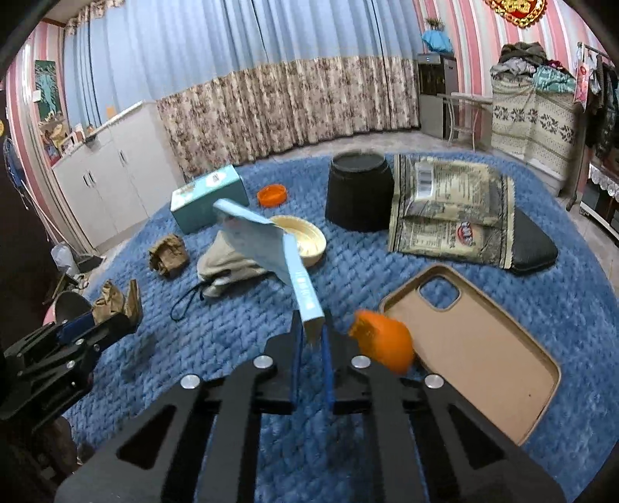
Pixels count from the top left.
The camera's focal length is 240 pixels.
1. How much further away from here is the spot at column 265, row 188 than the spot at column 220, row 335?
0.142m
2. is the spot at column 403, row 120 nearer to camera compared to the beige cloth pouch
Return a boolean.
False
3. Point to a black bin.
column 358, row 193
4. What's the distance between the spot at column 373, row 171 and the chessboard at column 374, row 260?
Not in the image
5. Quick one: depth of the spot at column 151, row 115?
1.151m
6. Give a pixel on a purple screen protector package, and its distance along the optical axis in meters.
Not in view
